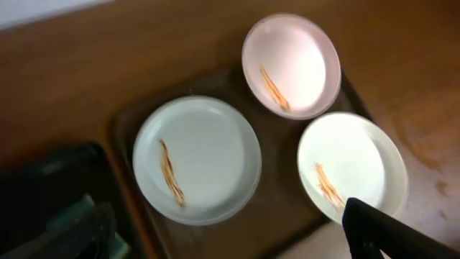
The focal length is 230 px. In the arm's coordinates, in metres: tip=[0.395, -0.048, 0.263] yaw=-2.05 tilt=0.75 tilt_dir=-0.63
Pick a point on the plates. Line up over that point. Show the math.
Plates: at (198, 158)
Where the gripper would land: (204, 202)
Gap right in the picture ≈ -0.013 m
Gap up in the picture ≈ 0.066 m
Picture right, in the arm's axes = (cos(yaw), sin(yaw)) = (cos(-2.05), sin(-2.05)) = (-0.461, -0.887)
Picture up, in the arm's axes = (-sin(yaw), cos(yaw)) = (0.887, -0.461)
Move = gap right * picture right + gap up * picture up = -0.013 * (-0.461, -0.887) + 0.066 * (0.887, -0.461) = (0.065, -0.019) m
Target = tip + move = (0.395, -0.048) + (0.065, -0.019) = (0.460, -0.067) m
Length of the move = sqrt(0.065^2 + (-0.019)^2) = 0.068 m
Lined up already (within 0.02 m)? 0.068 >= 0.02, so no
